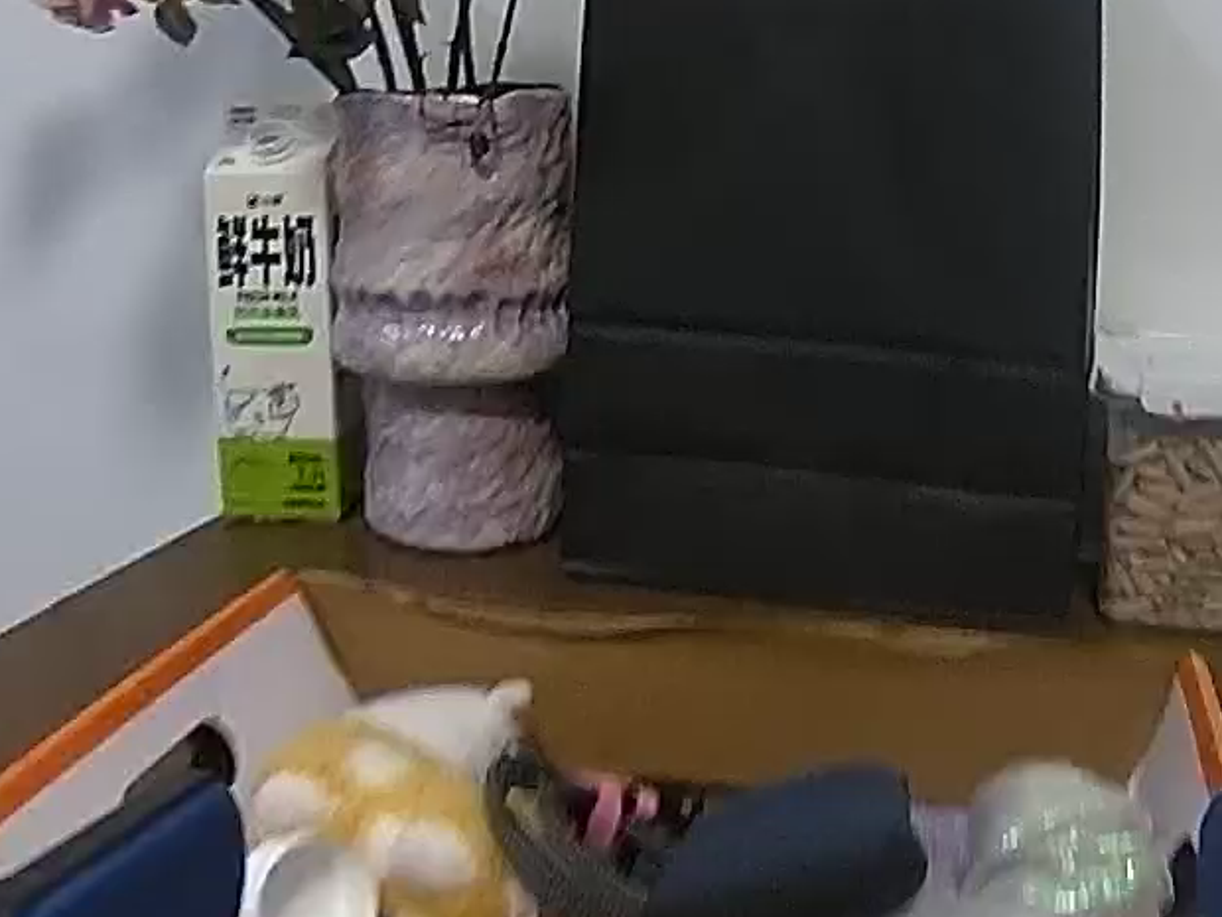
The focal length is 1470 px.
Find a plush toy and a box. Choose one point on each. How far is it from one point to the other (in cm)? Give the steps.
Plush toy: pixel (389, 783), depth ≈ 41.7 cm
Box: pixel (269, 186), depth ≈ 77.0 cm
Offset in the image plane ≈ 28.5 cm
Depth offset = 77.0 − 41.7 = 35.3 cm
Straight-line distance = √(offset in the image plane² + depth offset²) = √(28.5² + 35.3²) = 45.4 cm
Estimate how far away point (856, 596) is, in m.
0.71
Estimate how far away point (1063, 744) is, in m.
0.49
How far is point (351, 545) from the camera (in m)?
0.79
